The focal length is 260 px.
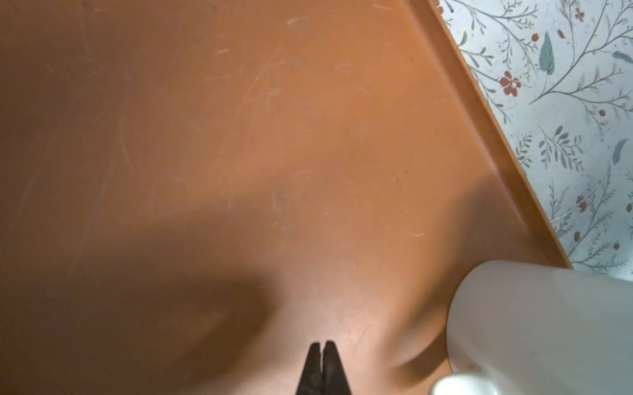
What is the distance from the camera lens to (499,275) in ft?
0.473

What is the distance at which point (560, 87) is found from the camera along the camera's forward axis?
20.7 centimetres

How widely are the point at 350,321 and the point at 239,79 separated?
127mm

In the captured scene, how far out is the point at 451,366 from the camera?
14.8cm

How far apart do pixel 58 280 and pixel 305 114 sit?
0.124 metres

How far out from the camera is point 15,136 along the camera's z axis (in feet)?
0.345

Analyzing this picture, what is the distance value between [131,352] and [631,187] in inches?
14.55

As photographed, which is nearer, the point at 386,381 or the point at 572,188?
the point at 386,381

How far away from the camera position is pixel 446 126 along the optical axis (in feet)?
0.543

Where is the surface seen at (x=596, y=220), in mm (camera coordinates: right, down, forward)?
(223, 17, 204)

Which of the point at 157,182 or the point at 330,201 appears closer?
the point at 157,182

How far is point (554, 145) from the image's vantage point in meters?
0.198

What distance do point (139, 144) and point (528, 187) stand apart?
21.9 centimetres

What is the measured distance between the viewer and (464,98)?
6.62 inches

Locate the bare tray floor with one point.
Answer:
(230, 135)

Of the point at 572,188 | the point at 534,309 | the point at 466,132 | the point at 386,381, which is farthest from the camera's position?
the point at 572,188

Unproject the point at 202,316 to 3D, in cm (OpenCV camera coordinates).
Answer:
(-5.0, 4.9, 11.6)

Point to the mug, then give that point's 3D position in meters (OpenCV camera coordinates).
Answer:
[580, 350], at (0.101, 0.055, 0.096)

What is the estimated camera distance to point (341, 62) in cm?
14.9
